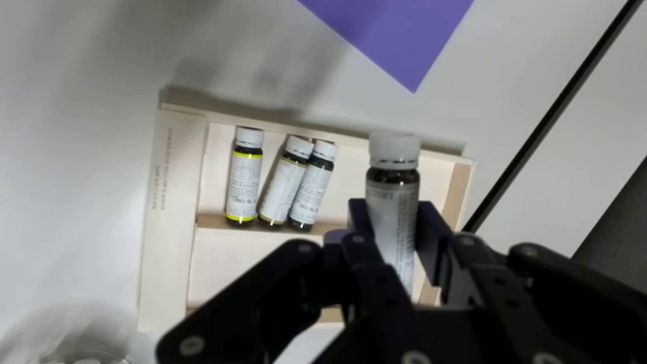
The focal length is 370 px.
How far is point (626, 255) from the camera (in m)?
0.493
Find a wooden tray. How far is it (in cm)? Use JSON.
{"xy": [169, 222], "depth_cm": 28.2}
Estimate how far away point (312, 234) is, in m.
0.328
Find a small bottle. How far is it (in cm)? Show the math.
Location: (394, 189)
Opposite edges: (368, 212), (416, 216)
Apparent span = sqrt((416 - 368)**2 + (216 - 212)**2) = 48 px
True span ~ 2.1 cm
Depth = focal length * true span / apparent span = 370 * 2.1 / 48 = 16.2 cm
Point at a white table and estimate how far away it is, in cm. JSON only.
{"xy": [86, 151], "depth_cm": 27.8}
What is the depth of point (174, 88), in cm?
28.6
